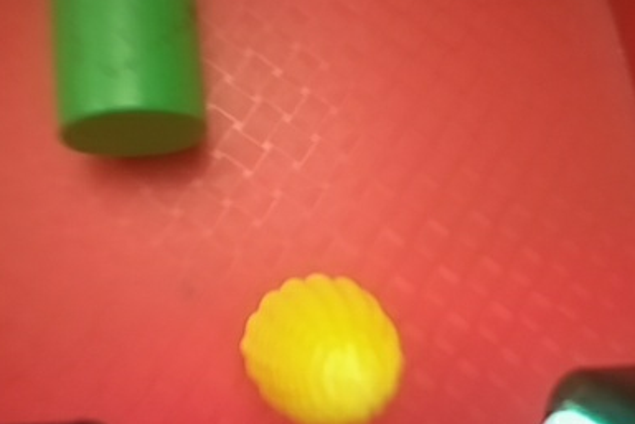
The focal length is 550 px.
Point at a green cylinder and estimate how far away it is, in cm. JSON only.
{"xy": [122, 4], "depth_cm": 9.8}
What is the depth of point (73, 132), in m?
0.100
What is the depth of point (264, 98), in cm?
12.9
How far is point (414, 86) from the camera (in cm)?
13.7
